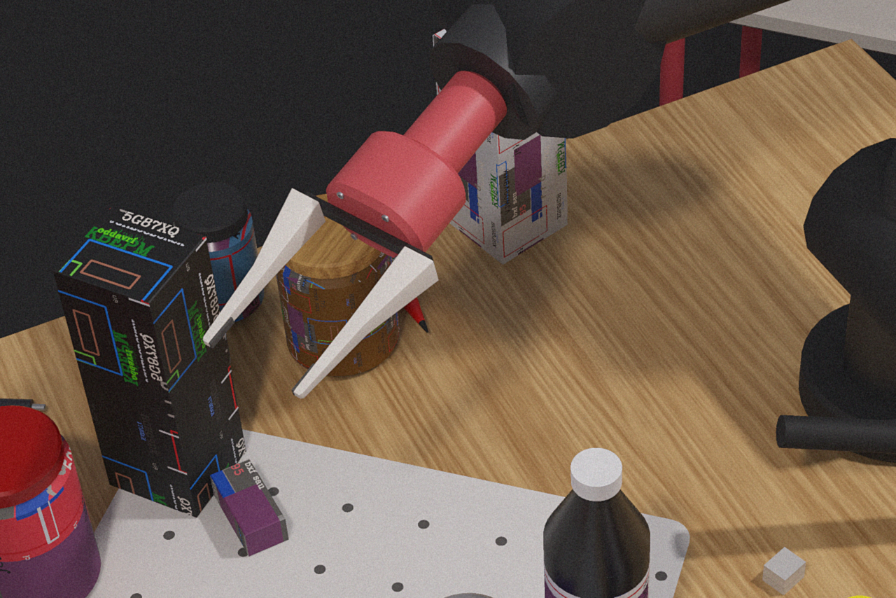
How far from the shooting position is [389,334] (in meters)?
1.520

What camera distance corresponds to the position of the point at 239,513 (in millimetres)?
1404

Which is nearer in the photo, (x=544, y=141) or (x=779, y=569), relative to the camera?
(x=779, y=569)

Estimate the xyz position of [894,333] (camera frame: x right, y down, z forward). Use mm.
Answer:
(300, 23, 1344)

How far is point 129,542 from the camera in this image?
1.422 m

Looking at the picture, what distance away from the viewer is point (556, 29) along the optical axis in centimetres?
120.5

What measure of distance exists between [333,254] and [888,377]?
0.406 meters

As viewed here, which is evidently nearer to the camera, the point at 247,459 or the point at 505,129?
the point at 505,129

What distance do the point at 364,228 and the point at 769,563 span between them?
0.383 meters

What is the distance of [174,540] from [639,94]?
46.2 cm

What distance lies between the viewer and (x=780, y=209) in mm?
1635

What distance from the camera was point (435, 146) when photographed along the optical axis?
1.208m

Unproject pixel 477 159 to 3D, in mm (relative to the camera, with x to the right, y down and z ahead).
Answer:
(23, -108, 1554)

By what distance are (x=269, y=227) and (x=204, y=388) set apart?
1.354 metres

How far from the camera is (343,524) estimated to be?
4.671ft

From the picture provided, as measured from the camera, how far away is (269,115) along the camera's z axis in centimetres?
290.1

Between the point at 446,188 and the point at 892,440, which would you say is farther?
the point at 892,440

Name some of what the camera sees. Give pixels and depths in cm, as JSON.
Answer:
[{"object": "block", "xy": [784, 571], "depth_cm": 135.3}, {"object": "box", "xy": [152, 358], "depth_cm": 132.3}]
